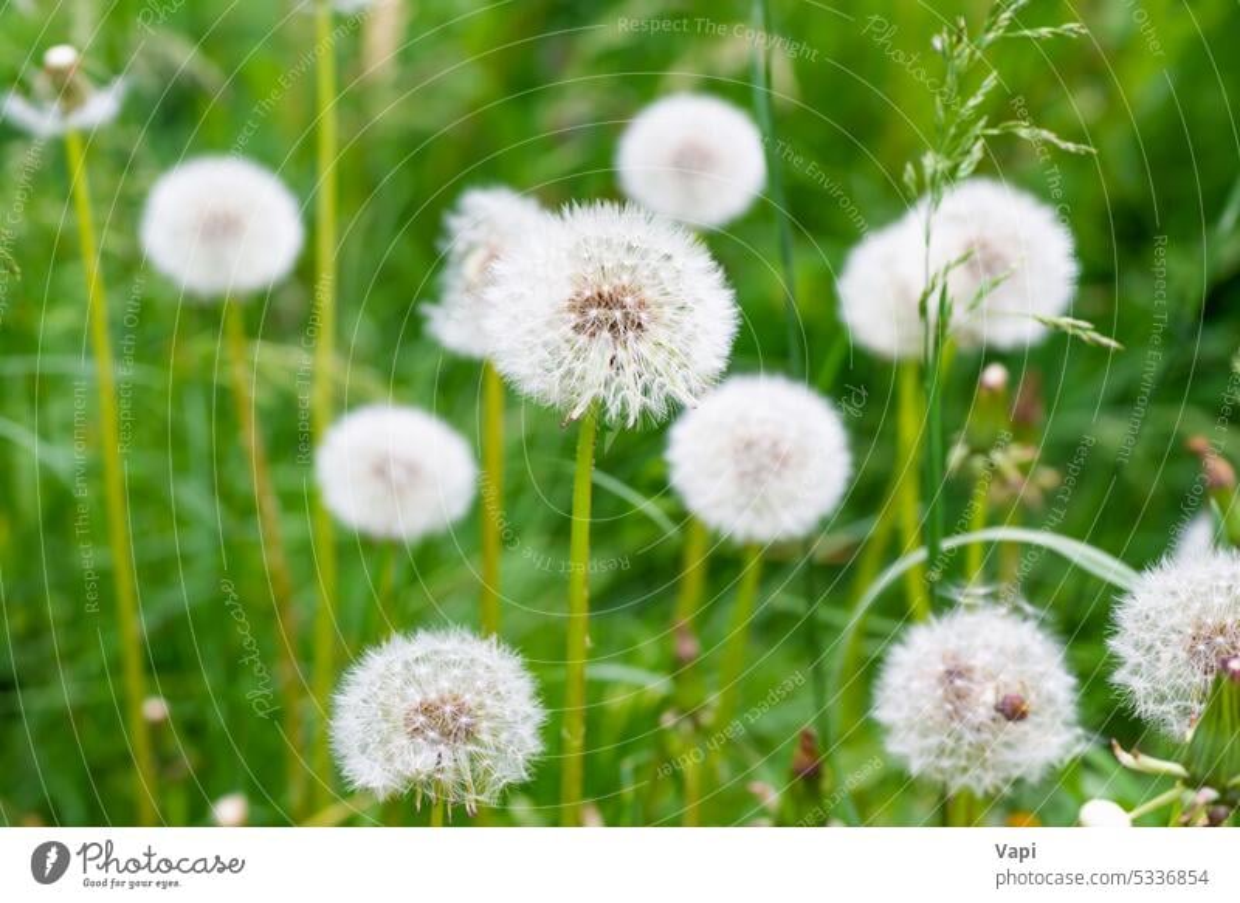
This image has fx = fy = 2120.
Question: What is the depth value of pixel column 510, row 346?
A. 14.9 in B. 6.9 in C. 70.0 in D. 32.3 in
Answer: A

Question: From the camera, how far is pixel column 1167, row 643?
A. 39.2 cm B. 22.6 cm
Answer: A

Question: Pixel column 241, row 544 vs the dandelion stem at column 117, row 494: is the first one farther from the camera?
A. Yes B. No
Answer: A

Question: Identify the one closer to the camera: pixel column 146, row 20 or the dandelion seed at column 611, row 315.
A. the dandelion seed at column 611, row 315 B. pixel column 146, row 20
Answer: A

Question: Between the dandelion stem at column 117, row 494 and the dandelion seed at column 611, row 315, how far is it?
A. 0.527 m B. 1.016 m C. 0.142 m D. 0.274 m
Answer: C

